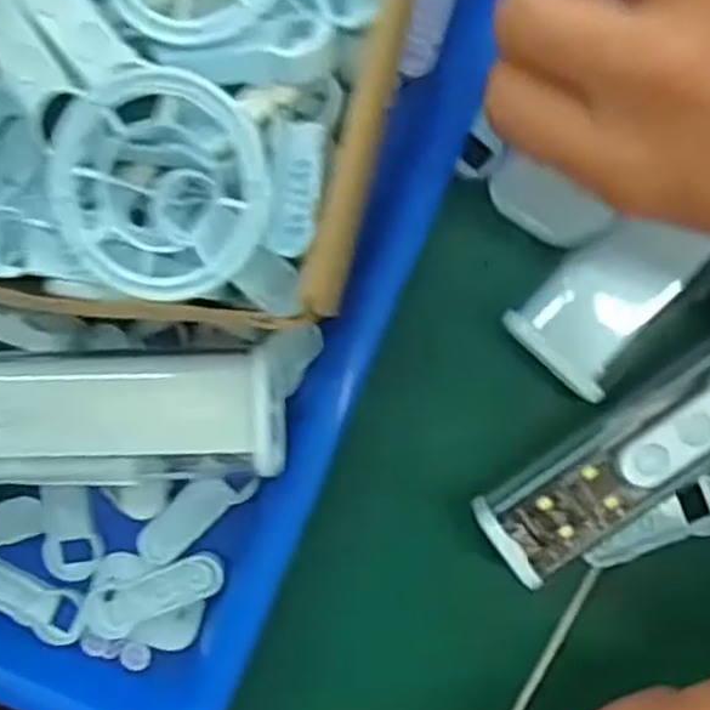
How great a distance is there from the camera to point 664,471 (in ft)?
0.886

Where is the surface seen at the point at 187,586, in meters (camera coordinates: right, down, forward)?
(-0.059, 0.082, 0.307)

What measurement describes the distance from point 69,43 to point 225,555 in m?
0.164

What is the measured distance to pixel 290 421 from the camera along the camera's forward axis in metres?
0.299

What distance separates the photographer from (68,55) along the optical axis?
249 mm

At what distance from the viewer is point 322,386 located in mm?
302

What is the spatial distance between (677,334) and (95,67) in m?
0.191

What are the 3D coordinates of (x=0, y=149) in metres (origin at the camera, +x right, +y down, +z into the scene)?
(-0.102, -0.057, 0.266)

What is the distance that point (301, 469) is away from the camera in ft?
0.977

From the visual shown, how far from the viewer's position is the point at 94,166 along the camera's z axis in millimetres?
250

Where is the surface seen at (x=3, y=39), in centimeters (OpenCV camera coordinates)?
(-9.4, -8.2, 25.0)

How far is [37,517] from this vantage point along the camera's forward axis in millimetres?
311

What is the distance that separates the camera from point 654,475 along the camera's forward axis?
10.62 inches

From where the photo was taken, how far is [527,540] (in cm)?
28.4
